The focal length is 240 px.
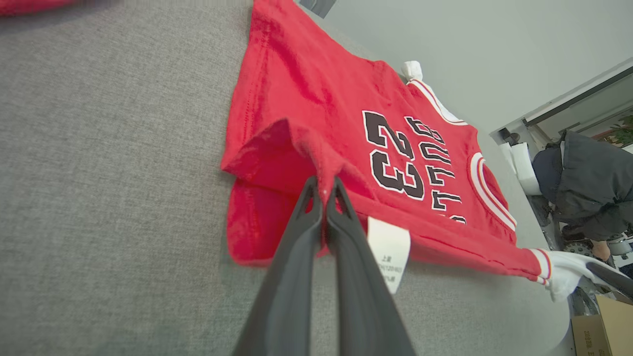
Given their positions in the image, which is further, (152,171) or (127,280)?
(152,171)

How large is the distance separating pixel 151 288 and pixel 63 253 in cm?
4.0

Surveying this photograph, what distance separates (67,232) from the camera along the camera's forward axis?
0.340 ft

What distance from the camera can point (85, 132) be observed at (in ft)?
0.40

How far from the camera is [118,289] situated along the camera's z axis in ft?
0.35

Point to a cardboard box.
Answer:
[605,326]

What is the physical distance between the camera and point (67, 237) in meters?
0.10

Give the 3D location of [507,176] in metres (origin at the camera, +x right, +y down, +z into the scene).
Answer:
(0.421, 0.015, 0.522)

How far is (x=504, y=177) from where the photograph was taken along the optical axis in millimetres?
504

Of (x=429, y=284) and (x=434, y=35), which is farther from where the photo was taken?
(x=434, y=35)

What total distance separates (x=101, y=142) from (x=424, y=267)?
0.26 metres

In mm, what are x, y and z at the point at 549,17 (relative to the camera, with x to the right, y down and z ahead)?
(666, -435, 650)

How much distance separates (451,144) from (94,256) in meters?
0.41

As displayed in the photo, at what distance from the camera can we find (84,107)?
0.13 m

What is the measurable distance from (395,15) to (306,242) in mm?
747

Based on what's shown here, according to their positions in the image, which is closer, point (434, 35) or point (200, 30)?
point (200, 30)

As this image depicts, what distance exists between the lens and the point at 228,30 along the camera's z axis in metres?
0.21

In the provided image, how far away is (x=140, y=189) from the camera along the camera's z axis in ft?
0.41
